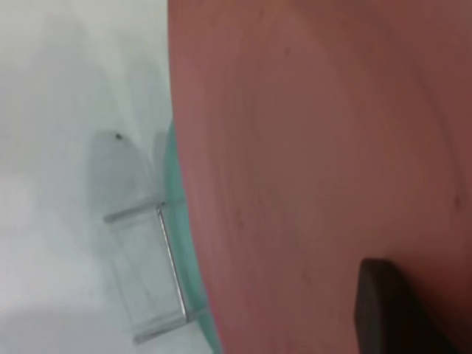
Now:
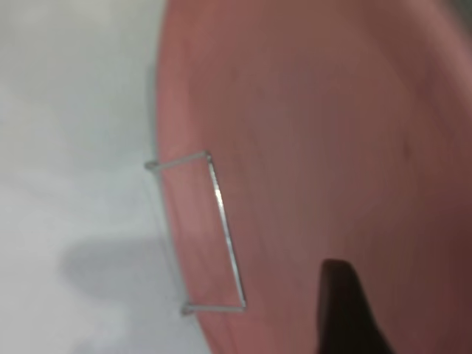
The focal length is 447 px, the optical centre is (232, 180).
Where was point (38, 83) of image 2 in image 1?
[15, 155]
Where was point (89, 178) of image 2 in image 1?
[57, 232]
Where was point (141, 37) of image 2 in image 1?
[101, 117]
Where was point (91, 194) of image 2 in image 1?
[58, 245]
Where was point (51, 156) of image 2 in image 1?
[24, 215]
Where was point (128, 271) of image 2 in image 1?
[89, 309]
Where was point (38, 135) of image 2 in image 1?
[14, 197]
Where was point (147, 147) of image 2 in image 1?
[106, 205]
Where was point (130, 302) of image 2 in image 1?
[91, 336]
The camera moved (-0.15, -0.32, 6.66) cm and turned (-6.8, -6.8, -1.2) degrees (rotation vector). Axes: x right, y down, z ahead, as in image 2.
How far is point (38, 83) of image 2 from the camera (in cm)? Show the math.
Same point in image 1: (15, 155)
Lens distortion: small
Corrected for the turn = (15, 155) rotated by (6.8, 6.8, 1.2) degrees = (76, 100)
Disparity in x = 76 − 38 = 38 px
Pixels from centre = 76 − 232 = -156 px
Depth = (focal length × move right − pixels from centre × move ahead) ÷ disparity = (447 × (-0.15) − (-156) × 6.66) ÷ 38 = (-67.05 − (-1038.96)) ÷ 38 = 971.91 ÷ 38 = 25.6 cm
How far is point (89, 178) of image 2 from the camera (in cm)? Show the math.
Same point in image 1: (57, 232)
Lens distortion: small
Corrected for the turn = (57, 232) rotated by (6.8, 6.8, 1.2) degrees = (116, 175)
Disparity in x = 116 − 89 = 27 px
Pixels from centre = 116 − 232 = -116 px
Depth = (focal length × move right − pixels from centre × move ahead) ÷ disparity = (447 × (-0.15) − (-116) × 6.66) ÷ 27 = (-67.05 − (-772.56)) ÷ 27 = 705.51 ÷ 27 = 26.1 cm
